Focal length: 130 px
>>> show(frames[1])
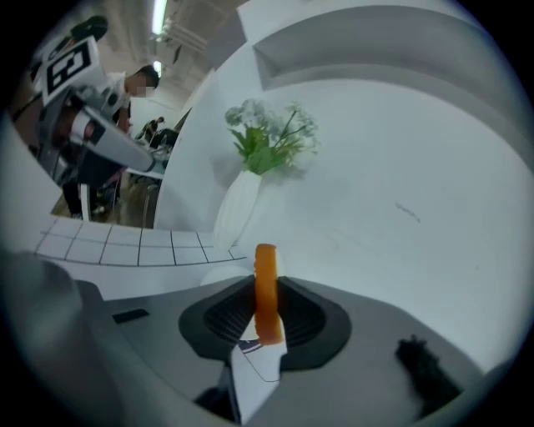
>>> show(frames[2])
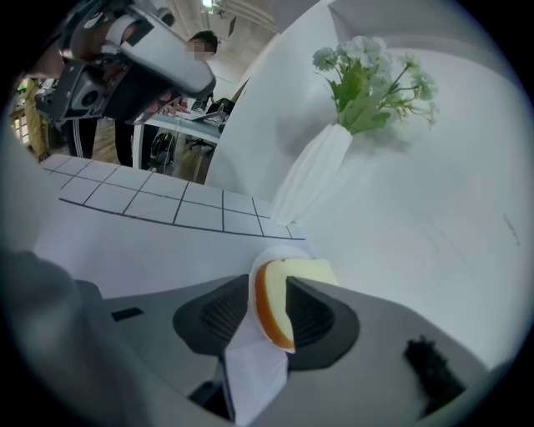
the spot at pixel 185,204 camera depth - 169 millimeters
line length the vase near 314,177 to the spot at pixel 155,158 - 1598 millimeters
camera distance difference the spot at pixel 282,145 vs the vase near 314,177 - 230 millimeters
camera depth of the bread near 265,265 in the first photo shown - 111 millimeters
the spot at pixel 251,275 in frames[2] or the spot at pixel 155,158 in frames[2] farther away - the spot at pixel 155,158 in frames[2]
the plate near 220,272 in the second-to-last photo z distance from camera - 224 millimeters
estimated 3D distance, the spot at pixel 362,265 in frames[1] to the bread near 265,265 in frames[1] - 171 millimeters
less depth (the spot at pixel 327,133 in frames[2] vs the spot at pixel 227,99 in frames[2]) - the spot at pixel 327,133 in frames[2]
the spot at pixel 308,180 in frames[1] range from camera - 254 millimeters
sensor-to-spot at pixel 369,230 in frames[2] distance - 168 millimeters
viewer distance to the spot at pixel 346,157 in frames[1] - 208 millimeters
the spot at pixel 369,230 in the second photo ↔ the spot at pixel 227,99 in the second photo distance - 2592 millimeters
